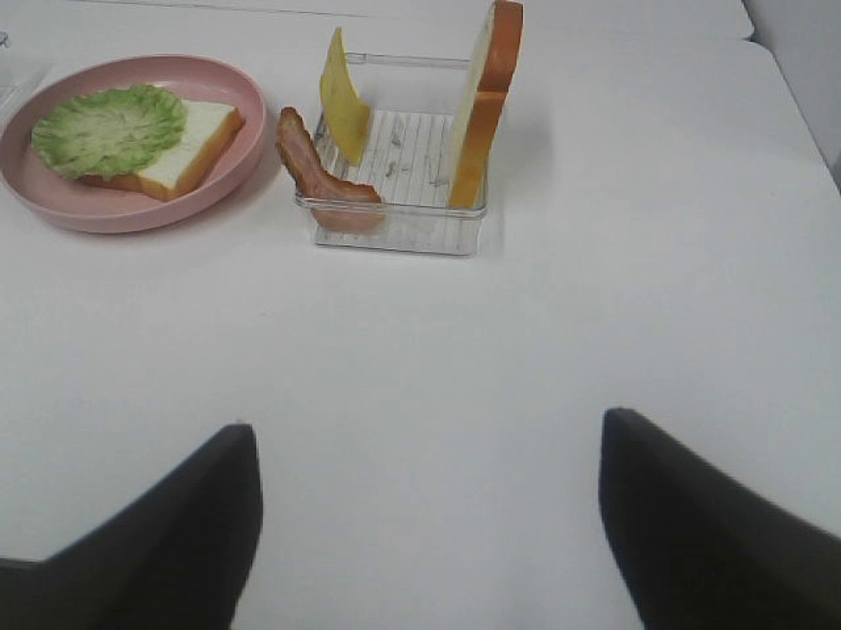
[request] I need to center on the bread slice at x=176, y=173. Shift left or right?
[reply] Left, no doubt.
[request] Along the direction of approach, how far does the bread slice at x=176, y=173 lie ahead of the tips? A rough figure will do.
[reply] Something like 39 centimetres.
